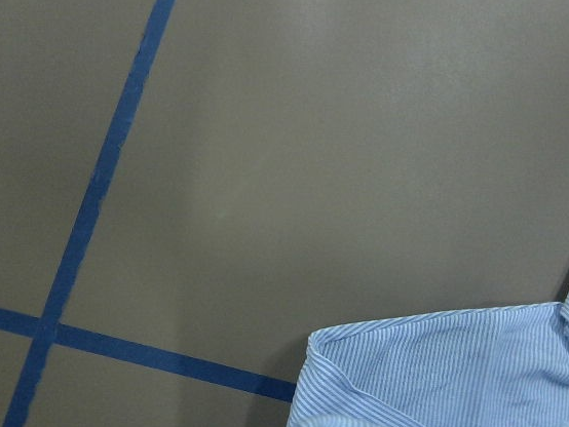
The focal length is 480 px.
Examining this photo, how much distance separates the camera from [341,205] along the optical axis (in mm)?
270

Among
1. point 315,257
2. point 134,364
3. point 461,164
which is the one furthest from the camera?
point 461,164

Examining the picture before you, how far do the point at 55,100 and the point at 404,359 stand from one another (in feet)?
0.758

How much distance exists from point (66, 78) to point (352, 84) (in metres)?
0.157

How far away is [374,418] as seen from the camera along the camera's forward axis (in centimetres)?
23.8

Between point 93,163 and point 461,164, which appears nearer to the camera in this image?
point 93,163

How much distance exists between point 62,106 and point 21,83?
0.076 ft

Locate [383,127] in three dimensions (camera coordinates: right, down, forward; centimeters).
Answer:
(5.8, -5.0, 28.2)

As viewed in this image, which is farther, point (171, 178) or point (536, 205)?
point (536, 205)

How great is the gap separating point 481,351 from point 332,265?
0.100 meters

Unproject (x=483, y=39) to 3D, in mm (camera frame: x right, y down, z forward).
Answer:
(127, -111, 306)

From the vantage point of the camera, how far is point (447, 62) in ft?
0.976

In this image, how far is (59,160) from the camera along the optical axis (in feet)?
0.790

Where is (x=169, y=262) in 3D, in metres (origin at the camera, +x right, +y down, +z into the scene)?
(-0.059, 0.025, 0.246)

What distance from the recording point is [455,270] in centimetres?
28.0

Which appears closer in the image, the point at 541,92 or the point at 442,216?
the point at 442,216

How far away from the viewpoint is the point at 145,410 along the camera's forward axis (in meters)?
0.235

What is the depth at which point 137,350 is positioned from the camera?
0.237m

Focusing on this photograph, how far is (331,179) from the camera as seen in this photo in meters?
0.271

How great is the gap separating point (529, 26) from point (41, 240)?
1.059 feet

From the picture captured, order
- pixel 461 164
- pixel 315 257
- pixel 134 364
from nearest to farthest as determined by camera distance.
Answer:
pixel 134 364, pixel 315 257, pixel 461 164

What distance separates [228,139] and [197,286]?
0.081m

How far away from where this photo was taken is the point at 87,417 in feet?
0.751
